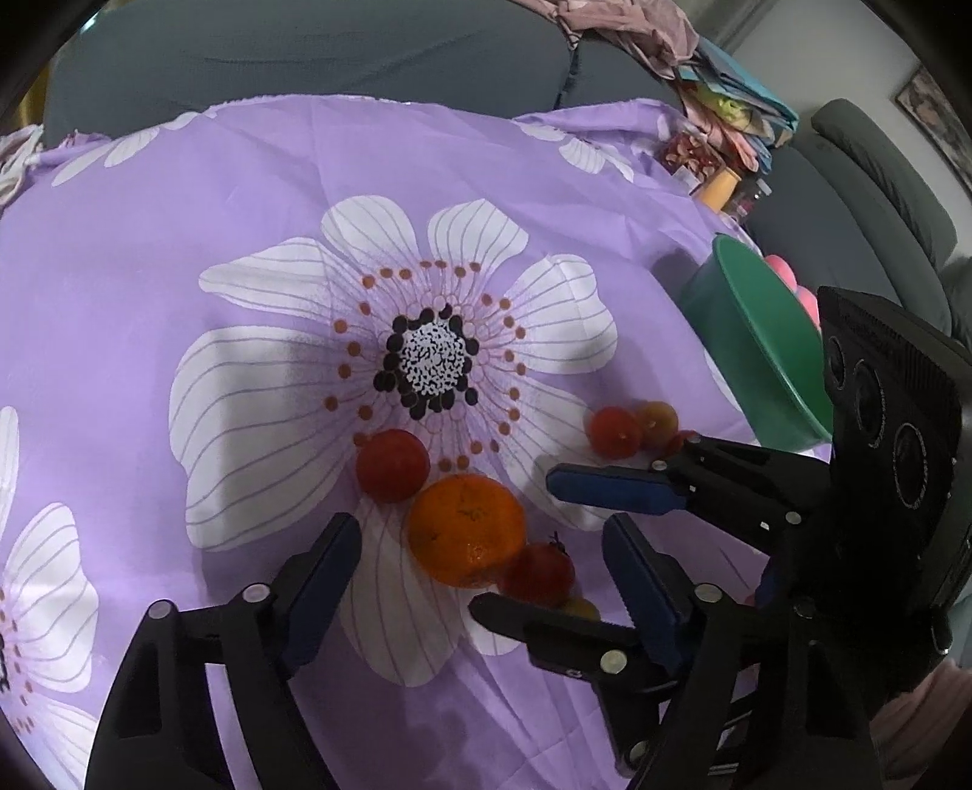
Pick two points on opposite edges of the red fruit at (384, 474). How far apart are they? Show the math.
Actual size ≈ 2.8 cm
Endpoints: (368, 496), (415, 436)
Apparent size = sqrt((415 - 368)^2 + (496 - 436)^2) = 76 px
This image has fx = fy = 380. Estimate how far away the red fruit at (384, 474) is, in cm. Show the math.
Distance = focal length * actual size / apparent size = 380 * 2.8 / 76 = 14.0 cm
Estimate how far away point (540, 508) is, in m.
0.17
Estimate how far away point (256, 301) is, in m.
0.12
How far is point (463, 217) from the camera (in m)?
0.21
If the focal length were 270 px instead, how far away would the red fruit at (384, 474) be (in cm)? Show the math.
Distance = focal length * actual size / apparent size = 270 * 2.8 / 76 = 9.9 cm
